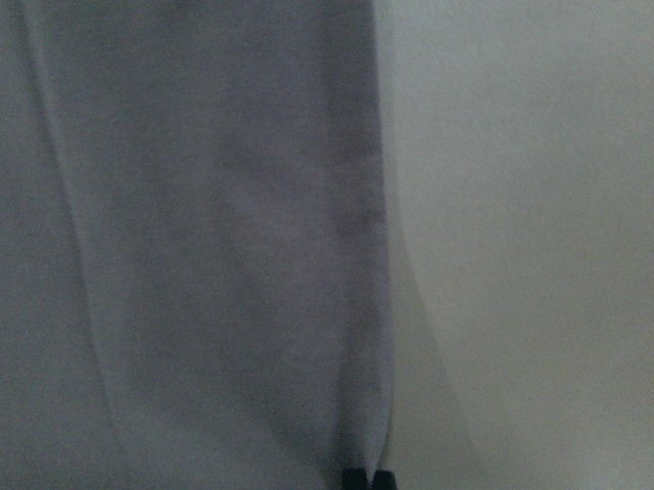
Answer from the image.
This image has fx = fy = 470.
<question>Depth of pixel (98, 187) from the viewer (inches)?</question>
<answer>6.9 in.</answer>
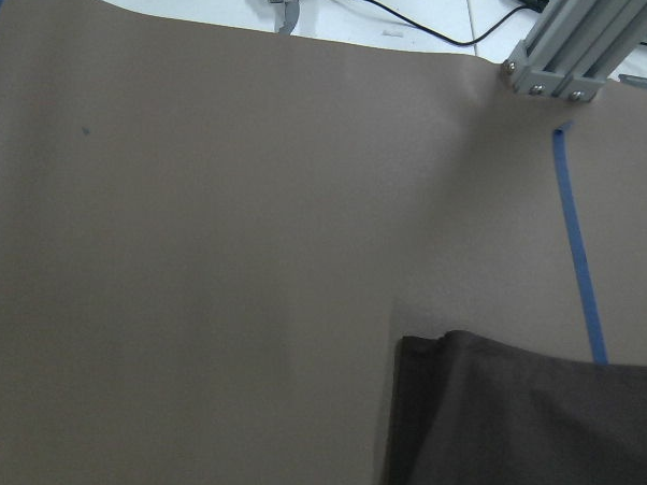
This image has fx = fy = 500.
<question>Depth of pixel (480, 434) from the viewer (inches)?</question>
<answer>10.5 in.</answer>
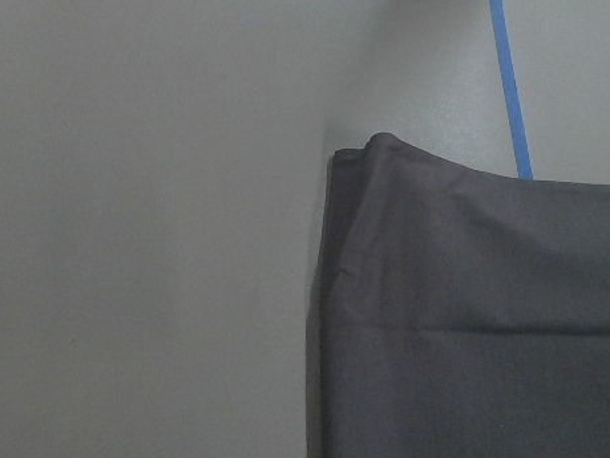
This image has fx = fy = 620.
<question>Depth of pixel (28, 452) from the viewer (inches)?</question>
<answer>11.3 in.</answer>
